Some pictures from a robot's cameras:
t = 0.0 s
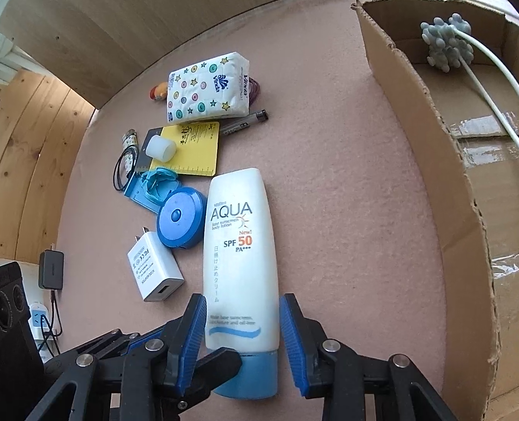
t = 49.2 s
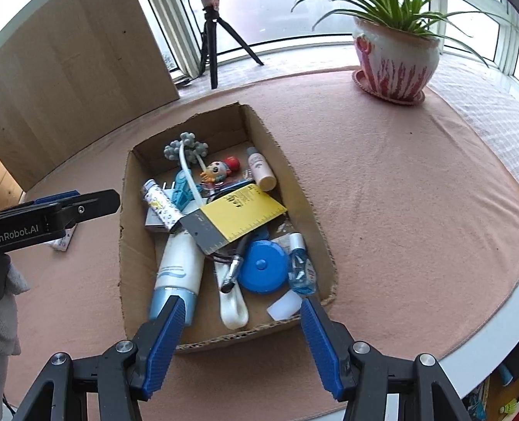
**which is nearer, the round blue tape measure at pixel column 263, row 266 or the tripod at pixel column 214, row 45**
The round blue tape measure

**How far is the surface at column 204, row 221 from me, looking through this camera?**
21.7 centimeters

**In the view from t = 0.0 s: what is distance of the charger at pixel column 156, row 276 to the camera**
15.7 centimeters

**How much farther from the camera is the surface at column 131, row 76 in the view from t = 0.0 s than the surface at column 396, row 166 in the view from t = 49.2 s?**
9.9 centimeters

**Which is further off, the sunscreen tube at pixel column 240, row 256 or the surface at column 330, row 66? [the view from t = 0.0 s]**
The surface at column 330, row 66

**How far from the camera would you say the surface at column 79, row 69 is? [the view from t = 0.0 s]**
32.3 centimeters

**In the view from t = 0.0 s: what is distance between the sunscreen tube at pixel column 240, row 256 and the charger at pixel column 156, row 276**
7.5 centimeters

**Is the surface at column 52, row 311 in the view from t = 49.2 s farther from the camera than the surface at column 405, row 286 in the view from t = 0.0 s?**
Yes

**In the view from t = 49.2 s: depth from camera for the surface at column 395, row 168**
27.5 centimeters

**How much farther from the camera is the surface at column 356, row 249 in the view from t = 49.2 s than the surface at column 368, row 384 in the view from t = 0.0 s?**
16.6 centimeters

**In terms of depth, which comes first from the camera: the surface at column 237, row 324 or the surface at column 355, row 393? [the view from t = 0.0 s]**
The surface at column 355, row 393

